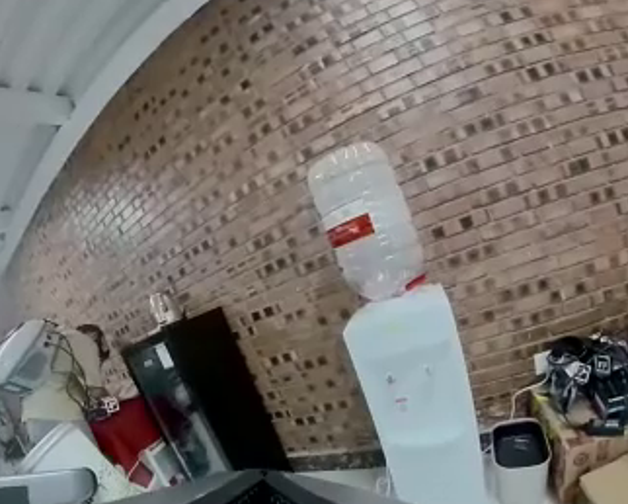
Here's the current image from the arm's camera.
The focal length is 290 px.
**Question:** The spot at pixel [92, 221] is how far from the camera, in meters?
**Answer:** 1.678 m.

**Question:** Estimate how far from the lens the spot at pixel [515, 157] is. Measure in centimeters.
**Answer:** 100.3 cm.

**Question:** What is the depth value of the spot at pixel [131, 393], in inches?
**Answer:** 55.2 in.

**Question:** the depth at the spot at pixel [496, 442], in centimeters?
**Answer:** 91.4 cm.

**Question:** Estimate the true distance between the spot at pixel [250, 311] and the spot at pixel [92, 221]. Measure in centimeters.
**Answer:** 130.1 cm.

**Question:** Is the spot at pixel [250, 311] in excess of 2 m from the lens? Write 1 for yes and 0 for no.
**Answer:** 0

